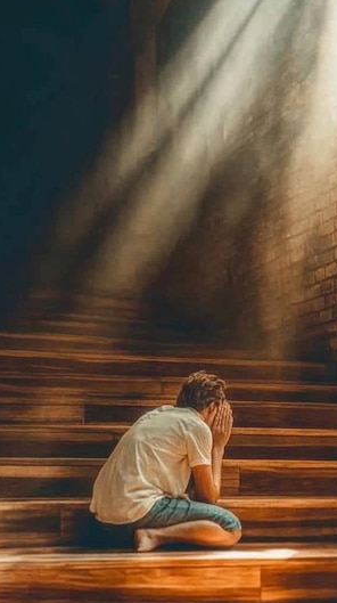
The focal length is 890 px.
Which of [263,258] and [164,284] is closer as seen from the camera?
[263,258]

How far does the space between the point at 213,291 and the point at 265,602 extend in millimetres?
4262

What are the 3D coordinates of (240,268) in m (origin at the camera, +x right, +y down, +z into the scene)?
(0.55, -0.25, 6.71)

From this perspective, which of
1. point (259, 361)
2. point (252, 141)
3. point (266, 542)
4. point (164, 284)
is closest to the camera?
point (266, 542)

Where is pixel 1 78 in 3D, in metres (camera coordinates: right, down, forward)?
(-1.64, -2.19, 8.76)

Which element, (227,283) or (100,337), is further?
(227,283)

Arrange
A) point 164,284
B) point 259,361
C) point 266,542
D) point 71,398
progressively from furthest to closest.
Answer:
1. point 164,284
2. point 259,361
3. point 71,398
4. point 266,542

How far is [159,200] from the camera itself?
26.9 feet

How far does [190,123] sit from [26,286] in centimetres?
210

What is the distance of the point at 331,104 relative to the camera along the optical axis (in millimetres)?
5425

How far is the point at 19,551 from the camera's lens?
338 centimetres

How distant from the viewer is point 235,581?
317 centimetres

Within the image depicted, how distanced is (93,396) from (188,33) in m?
4.48

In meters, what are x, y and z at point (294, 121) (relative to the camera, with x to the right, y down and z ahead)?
(0.83, -1.19, 5.88)

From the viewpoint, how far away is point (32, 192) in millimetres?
8500

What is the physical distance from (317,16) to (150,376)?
2.53 m

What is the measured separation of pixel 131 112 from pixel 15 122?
1.14 m

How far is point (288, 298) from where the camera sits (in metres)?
5.90

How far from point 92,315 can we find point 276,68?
2.19 metres

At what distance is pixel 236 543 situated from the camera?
3.49 m

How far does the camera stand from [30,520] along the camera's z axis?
3.51 m

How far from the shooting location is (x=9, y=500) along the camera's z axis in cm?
364

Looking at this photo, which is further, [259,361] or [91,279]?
[91,279]
